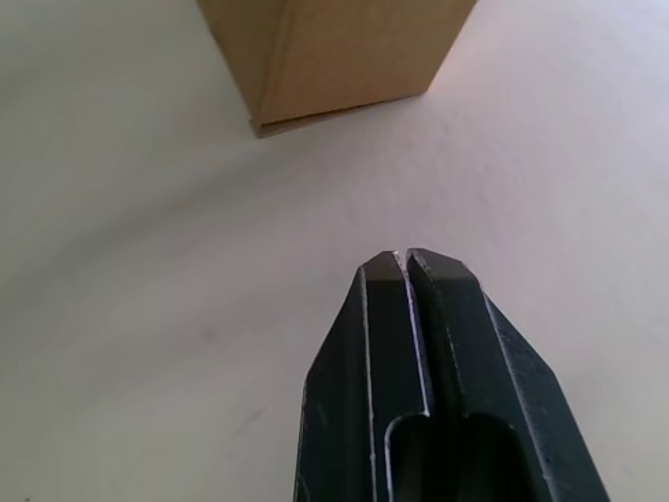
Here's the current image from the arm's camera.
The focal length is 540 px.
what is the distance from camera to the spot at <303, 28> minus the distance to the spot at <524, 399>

About 3.1 inches

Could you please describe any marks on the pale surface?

It is mostly plain, with a few faint smudges and small dark specks.

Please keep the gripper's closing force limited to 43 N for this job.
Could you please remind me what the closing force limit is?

43 N

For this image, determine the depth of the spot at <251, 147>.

About 6.3 inches

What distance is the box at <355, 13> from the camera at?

About 5.6 inches

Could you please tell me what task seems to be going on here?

Possibly approaching a cardboard object

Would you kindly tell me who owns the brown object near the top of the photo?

I'm sorry, but I can't tell who owns it from the photo.

